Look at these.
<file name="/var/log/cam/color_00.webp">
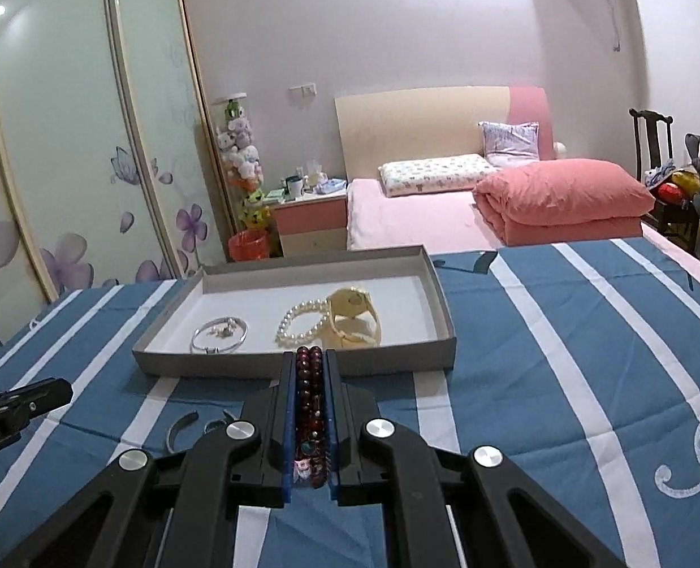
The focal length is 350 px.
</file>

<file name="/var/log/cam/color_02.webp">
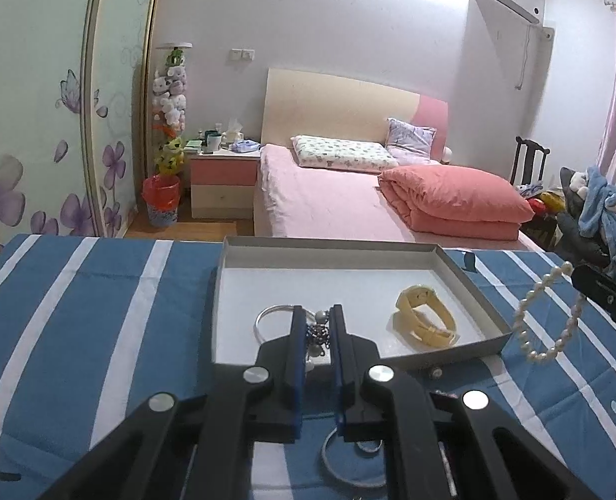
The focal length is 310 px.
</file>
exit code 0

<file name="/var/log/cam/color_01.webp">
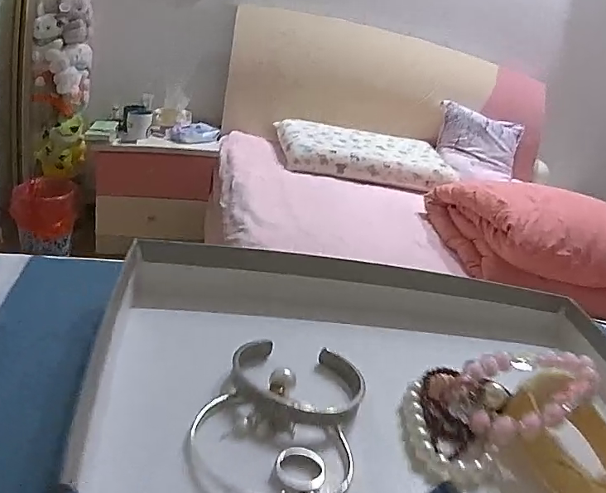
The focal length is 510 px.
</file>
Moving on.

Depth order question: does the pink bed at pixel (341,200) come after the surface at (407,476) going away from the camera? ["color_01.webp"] yes
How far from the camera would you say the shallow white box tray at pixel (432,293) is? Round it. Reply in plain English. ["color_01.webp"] Maybe 0.3 m.
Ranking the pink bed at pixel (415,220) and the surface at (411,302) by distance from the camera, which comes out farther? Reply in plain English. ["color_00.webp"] The pink bed at pixel (415,220) is the farther one.
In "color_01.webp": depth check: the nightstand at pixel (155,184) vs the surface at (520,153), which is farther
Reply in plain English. The surface at (520,153), I'd say.
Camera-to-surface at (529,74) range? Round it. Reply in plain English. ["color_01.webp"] The camera is 2.3 m from the surface at (529,74).
